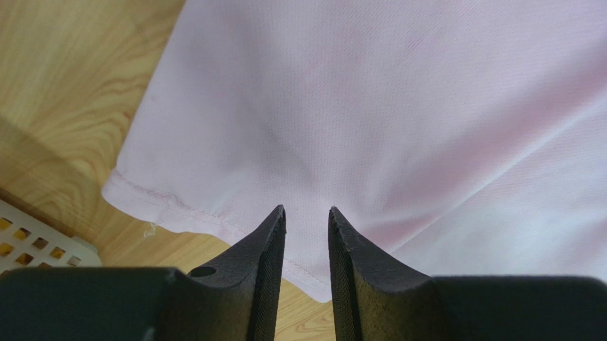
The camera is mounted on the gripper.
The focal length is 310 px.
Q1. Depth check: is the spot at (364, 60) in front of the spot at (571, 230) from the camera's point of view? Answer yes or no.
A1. Yes

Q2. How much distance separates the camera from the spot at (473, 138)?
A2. Its depth is about 15.4 cm.

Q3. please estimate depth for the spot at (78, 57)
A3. Looks like 13.9 cm.

